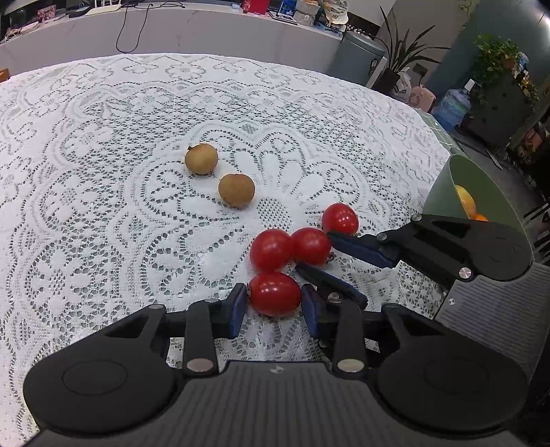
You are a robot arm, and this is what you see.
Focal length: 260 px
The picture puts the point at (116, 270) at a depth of 14.7 centimetres.
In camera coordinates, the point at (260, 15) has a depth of 105.1 centimetres.
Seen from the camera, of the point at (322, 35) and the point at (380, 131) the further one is the point at (322, 35).
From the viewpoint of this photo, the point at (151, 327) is 7.7 centimetres away.
